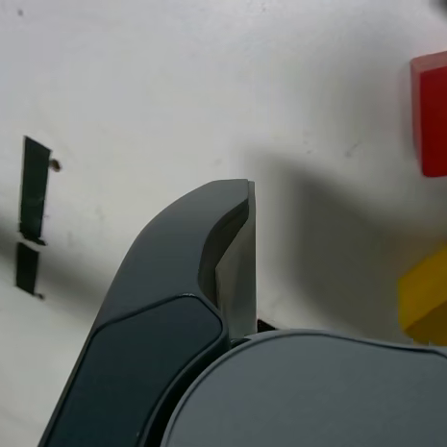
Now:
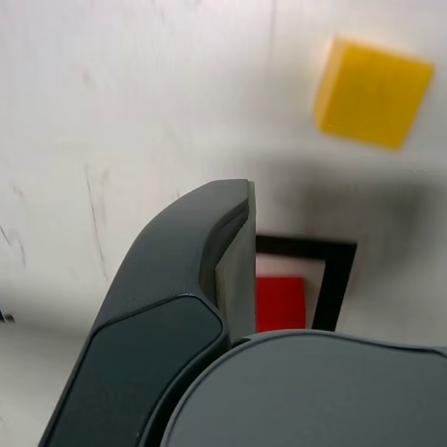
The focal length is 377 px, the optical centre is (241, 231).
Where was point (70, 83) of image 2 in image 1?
[195, 164]
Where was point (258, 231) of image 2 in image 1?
hidden
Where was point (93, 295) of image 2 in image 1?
hidden
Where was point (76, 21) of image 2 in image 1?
[228, 124]
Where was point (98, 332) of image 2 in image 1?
on the gripper
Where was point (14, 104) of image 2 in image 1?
[135, 154]
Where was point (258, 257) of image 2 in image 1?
hidden
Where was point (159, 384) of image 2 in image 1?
on the gripper
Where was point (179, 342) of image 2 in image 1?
on the gripper
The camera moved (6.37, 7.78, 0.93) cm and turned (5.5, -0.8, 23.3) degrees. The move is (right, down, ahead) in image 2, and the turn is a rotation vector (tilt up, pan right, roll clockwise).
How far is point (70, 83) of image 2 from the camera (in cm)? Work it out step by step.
In image 1: (195, 164)
Lens distortion: small
Corrected for the turn = (195, 164) rotated by (-5.5, 0.8, -23.3) degrees = (185, 222)
Shift in y = 222 - 83 = 139 px
Pixels from centre = 222 - 231 = -9 px
Depth = (focal length * move down - pixels from centre * move ahead) / shift = (377 * 7.78 - (-9) * 0.93) / 139 = (2933.06 - (-8.37)) / 139 = 2941.43 / 139 = 21.2 cm
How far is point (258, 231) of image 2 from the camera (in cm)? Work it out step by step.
In image 1: hidden, so can't triangulate
Depth by eye ~ 24.7 cm
